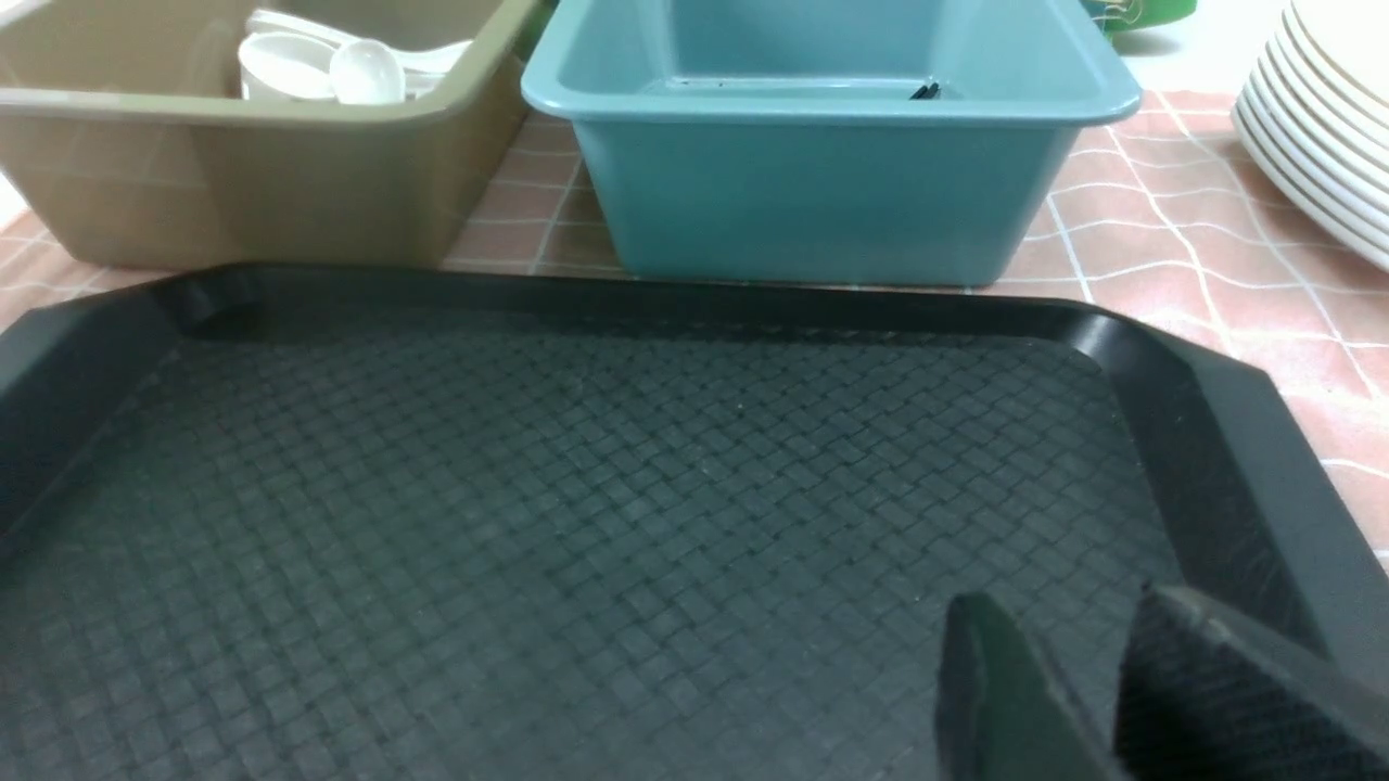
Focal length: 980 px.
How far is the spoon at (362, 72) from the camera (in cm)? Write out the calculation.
True size ~ 4.5 cm
Opposite edges: (328, 72), (403, 72)
Size in the image = 403 - 328 = 75 px
Depth = focal length * true size / size in the image = 980 * 4.5 / 75 = 58.8 cm
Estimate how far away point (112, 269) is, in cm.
45.2
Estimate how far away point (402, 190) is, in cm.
39.8
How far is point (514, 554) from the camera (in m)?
0.313
